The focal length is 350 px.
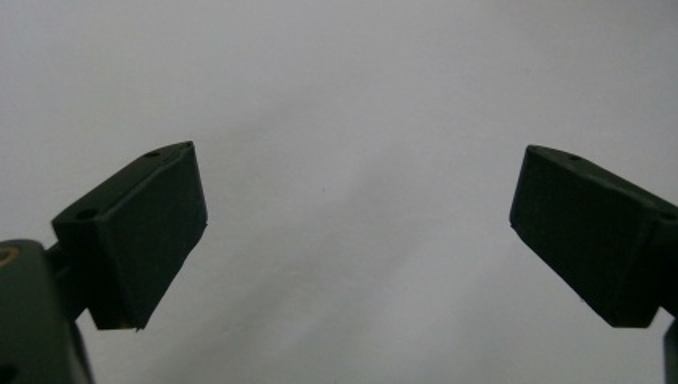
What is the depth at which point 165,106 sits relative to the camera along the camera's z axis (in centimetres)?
18.7

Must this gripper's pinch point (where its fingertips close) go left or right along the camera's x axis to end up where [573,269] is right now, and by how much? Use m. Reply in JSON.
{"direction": "right", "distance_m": 0.047}

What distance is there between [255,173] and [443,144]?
10.6 centimetres

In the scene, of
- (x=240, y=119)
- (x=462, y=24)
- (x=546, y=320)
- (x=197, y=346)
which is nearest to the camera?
(x=197, y=346)

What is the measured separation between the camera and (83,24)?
0.21 meters

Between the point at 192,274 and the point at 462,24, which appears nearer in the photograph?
the point at 192,274

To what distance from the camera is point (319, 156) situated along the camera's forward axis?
0.606 ft

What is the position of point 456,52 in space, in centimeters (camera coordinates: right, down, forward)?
(8.0, -9.5, 23.5)

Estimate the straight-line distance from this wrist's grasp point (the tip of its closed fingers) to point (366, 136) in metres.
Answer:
0.09

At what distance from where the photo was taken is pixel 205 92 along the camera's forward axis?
0.638 feet

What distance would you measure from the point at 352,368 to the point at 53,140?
0.18 m

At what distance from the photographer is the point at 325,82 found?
0.684 ft

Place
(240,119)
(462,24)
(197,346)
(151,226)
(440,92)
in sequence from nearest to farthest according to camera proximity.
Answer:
1. (151,226)
2. (197,346)
3. (240,119)
4. (440,92)
5. (462,24)

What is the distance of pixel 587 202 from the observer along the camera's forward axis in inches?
2.79

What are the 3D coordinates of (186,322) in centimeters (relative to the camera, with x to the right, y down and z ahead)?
(-6.2, 5.3, 14.0)

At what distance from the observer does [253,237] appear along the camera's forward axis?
16.0 centimetres

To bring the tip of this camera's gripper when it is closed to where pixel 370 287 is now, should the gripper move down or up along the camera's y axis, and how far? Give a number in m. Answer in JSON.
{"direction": "down", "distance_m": 0.048}

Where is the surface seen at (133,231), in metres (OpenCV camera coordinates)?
(-0.040, 0.008, 0.067)

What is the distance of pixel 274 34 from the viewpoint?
8.72 inches

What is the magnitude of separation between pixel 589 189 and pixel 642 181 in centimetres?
18.7

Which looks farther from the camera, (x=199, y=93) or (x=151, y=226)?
(x=199, y=93)

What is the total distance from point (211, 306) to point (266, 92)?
120mm

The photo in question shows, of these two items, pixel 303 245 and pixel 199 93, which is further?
pixel 199 93

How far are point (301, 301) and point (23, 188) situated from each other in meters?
0.14

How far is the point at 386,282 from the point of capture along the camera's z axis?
0.520ft

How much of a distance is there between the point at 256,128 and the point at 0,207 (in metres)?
0.12

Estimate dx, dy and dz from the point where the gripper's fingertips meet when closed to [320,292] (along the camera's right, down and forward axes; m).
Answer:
(-0.013, 0.049, 0.045)
